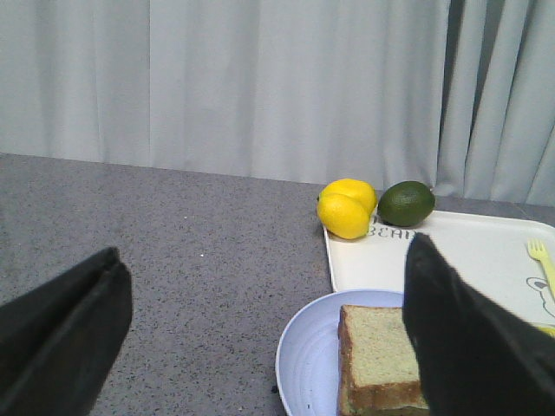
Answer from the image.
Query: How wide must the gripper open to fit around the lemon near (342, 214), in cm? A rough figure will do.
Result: 6 cm
